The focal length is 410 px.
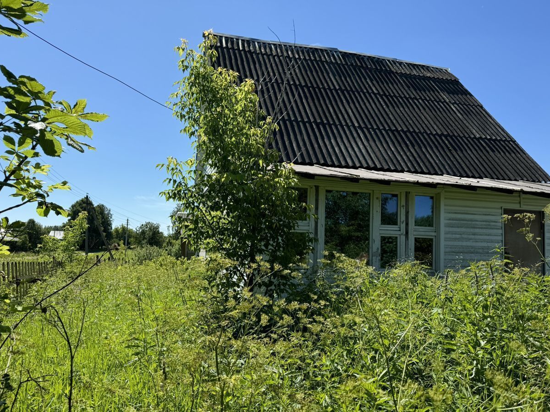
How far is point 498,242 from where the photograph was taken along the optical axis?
382 inches

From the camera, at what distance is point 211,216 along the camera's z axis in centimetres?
590

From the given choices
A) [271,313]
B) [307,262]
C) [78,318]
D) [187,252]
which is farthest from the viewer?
[187,252]

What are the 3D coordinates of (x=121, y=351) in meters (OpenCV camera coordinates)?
(-1.51, 1.43, 4.08)

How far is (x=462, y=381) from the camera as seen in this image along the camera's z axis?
2.63 meters

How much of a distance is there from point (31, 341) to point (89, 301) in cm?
260

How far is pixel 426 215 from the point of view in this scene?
9297mm

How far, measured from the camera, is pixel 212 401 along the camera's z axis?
7.65 ft

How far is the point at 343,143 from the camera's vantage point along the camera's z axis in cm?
1005

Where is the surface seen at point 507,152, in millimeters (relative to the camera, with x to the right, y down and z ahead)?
(6469, -1487, 11539)

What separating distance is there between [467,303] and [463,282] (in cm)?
59

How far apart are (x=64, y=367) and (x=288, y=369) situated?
2007 millimetres

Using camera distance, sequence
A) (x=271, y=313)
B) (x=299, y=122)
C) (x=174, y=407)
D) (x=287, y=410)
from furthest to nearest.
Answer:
(x=299, y=122), (x=271, y=313), (x=174, y=407), (x=287, y=410)

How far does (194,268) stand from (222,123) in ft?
7.02

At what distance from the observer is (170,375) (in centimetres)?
264

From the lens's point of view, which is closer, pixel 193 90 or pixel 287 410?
pixel 287 410

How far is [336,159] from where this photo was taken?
9344mm

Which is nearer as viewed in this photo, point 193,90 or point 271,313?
point 271,313

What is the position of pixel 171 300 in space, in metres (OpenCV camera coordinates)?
(-1.46, 1.33, 5.82)

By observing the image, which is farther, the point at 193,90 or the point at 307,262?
the point at 307,262

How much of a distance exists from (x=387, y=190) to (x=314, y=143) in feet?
6.61

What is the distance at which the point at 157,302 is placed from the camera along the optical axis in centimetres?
560

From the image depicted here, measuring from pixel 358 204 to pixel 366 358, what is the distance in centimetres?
577
